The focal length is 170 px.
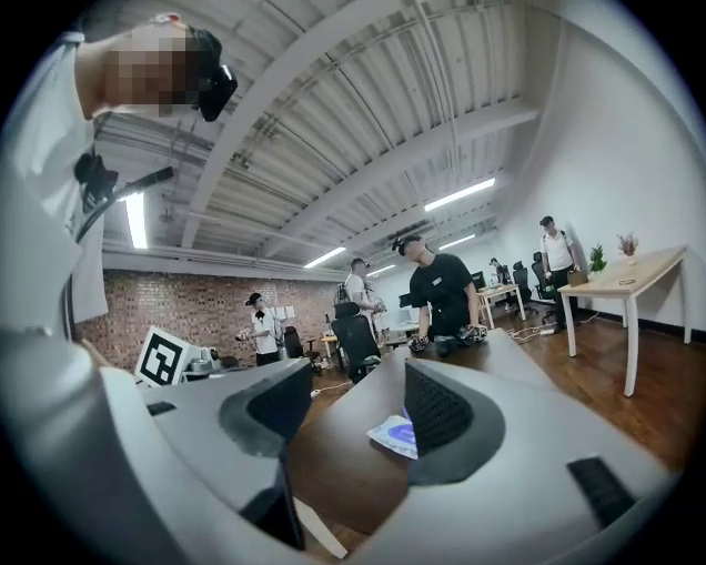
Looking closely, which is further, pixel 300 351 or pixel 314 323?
pixel 314 323

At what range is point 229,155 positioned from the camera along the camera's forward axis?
3.607 ft

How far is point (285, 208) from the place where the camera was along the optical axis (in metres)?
2.579

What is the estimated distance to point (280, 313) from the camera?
4027mm

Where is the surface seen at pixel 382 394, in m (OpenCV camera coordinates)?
(0.124, 0.480, 0.636)

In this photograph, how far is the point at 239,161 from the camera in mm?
1471

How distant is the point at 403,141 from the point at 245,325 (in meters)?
4.325

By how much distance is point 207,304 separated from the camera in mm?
2672

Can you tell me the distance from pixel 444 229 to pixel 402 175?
2764mm

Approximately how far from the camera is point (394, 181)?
2.495 metres

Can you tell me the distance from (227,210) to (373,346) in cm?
288.3

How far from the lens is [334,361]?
13.626ft

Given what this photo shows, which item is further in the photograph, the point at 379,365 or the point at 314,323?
the point at 314,323

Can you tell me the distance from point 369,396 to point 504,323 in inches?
153.32

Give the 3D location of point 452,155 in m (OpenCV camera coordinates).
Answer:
(1.506, -1.921, 1.944)

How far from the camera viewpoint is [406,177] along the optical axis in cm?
238.6

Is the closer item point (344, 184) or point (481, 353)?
point (481, 353)
